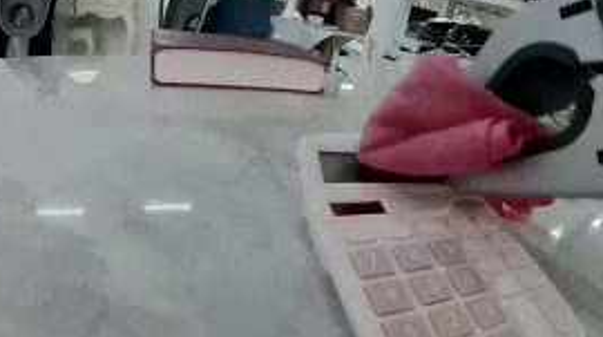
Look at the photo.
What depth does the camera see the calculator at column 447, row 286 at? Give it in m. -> 0.141
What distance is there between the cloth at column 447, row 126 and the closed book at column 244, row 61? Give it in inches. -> 12.0
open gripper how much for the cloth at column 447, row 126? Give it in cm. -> 6.2
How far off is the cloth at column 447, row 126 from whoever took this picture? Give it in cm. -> 15.7
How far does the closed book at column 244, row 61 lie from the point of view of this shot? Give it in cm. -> 38.2
